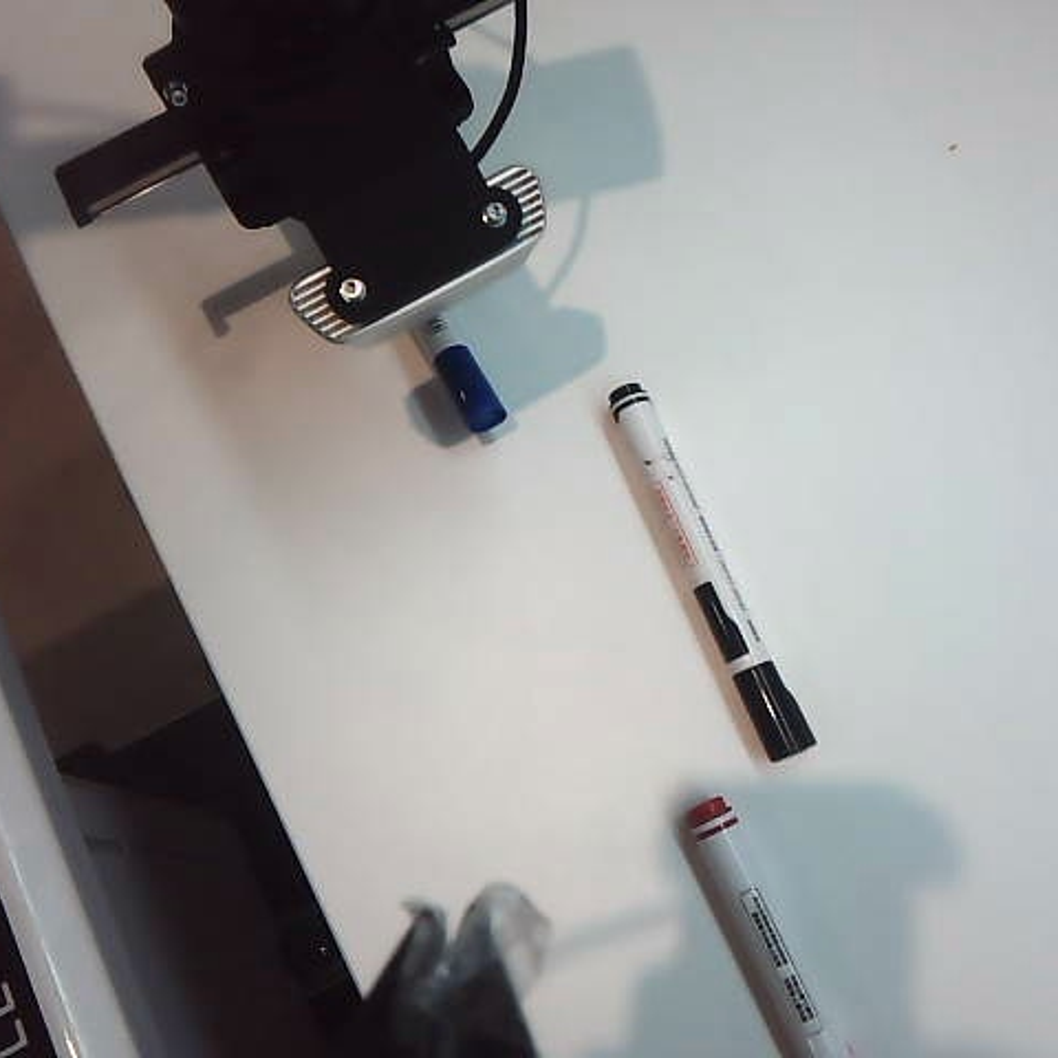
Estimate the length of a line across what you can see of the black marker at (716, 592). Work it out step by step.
True size: about 14.6 cm
Opposite edges: (617, 388), (794, 753)
Size in pixels = sqrt((794 - 617)^2 + (753 - 388)^2) = 406 px
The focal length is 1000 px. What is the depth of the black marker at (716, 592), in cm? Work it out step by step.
Distance = focal length * true size / size in pixels = 1000 * 14.6 / 406 = 36.0 cm
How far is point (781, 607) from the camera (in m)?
0.359
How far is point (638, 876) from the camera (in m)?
0.337
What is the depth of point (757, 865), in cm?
33.4
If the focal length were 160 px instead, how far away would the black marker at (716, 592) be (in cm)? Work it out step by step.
Distance = focal length * true size / size in pixels = 160 * 14.6 / 406 = 5.8 cm
